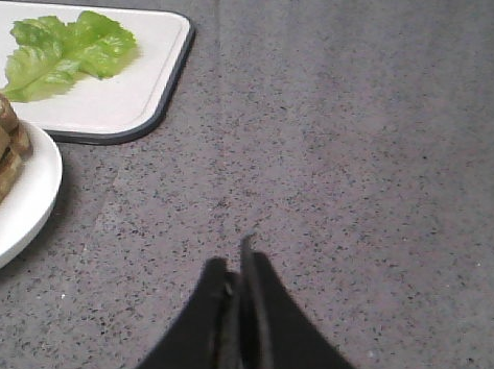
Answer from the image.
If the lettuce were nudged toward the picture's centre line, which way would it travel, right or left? right
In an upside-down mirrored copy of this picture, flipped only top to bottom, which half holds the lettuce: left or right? left
